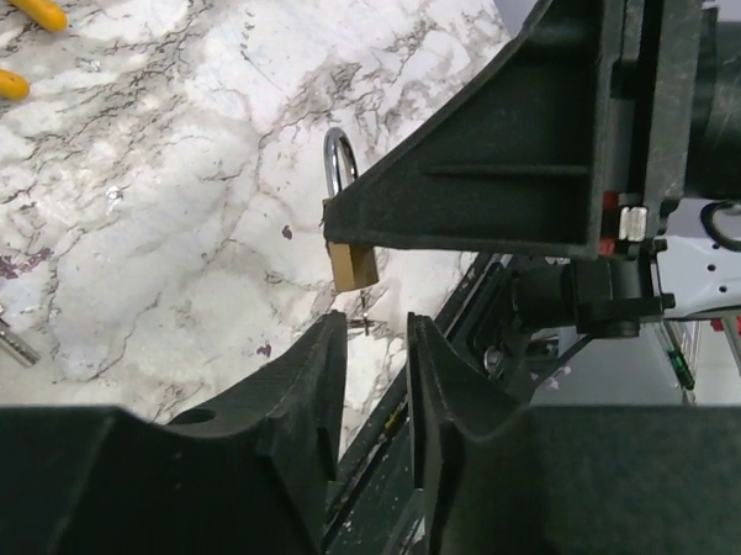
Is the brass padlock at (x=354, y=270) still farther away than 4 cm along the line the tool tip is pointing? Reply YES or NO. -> NO
